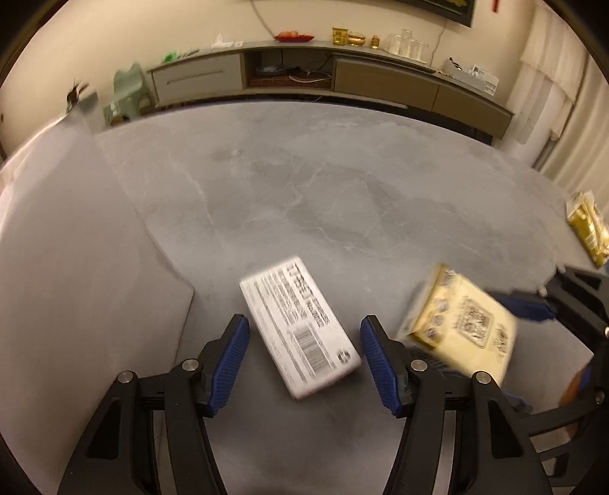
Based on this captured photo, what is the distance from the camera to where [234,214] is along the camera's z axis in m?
0.175

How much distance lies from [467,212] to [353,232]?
0.425 feet

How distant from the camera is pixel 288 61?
3.607 feet

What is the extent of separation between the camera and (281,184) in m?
0.193

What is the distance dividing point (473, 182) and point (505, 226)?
0.068 meters

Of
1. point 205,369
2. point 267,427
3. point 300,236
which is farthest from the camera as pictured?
point 300,236

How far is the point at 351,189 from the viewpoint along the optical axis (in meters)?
0.193

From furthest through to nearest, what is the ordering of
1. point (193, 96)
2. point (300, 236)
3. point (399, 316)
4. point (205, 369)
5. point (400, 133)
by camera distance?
1. point (193, 96)
2. point (400, 133)
3. point (300, 236)
4. point (399, 316)
5. point (205, 369)

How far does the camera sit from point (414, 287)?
14.6 centimetres

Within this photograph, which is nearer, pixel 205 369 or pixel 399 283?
pixel 205 369

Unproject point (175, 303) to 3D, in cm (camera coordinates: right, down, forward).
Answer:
(-7.6, 2.7, 12.1)

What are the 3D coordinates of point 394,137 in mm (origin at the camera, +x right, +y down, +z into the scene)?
(113, -150, 250)

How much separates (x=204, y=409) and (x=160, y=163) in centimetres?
26.1

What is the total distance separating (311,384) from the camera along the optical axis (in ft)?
0.325

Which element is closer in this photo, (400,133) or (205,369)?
(205,369)

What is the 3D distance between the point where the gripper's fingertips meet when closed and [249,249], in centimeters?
6.2

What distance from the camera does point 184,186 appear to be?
193 mm

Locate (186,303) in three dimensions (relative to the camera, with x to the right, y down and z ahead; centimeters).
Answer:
(-7.4, 2.9, 13.2)

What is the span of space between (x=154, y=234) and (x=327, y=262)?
0.141 metres

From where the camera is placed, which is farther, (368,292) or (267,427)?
(368,292)

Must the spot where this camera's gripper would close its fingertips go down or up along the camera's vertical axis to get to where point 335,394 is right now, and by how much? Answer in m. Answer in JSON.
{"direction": "down", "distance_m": 0.040}

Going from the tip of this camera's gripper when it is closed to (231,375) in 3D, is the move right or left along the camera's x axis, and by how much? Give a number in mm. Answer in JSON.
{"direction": "left", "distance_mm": 30}

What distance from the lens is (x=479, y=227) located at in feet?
0.584

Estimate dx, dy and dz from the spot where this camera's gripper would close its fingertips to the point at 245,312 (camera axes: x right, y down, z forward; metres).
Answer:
(-0.035, -0.002, 0.005)

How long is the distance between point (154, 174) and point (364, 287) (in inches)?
9.36

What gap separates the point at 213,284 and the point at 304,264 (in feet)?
0.201

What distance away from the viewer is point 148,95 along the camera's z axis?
114.1 cm
